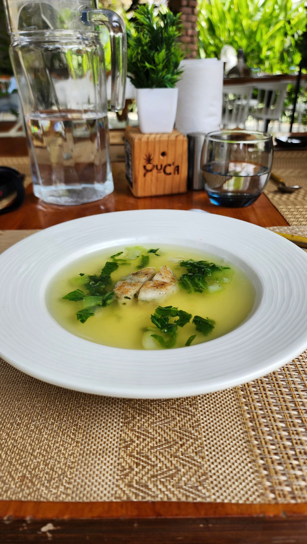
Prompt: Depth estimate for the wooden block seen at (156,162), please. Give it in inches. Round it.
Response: Maybe 25 in.

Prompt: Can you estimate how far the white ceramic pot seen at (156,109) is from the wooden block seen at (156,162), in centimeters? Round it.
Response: Approximately 7 cm.

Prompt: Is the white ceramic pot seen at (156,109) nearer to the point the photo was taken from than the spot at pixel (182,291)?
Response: no

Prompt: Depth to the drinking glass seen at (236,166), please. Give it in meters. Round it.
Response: Roughly 0.62 m from the viewpoint.

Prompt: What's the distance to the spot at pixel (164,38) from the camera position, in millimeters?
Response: Maybe 583 mm.

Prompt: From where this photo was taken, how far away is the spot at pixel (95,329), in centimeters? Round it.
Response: 39 cm from the camera.

